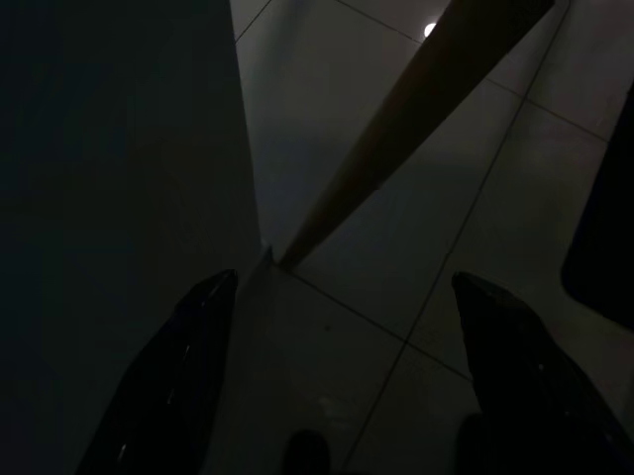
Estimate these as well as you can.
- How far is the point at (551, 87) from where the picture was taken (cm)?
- Around 88.2 cm.
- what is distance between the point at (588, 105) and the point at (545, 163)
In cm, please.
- Around 18.5 cm.
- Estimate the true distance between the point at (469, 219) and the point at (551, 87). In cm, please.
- Around 37.7 cm.
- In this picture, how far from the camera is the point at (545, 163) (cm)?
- Around 83.6 cm.
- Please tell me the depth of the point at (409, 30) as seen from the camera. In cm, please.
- Around 88.5 cm.
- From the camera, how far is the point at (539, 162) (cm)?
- Around 83.6 cm.
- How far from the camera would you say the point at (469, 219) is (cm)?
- Around 79.0 cm.
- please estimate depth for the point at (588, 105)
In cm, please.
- Around 87.7 cm.
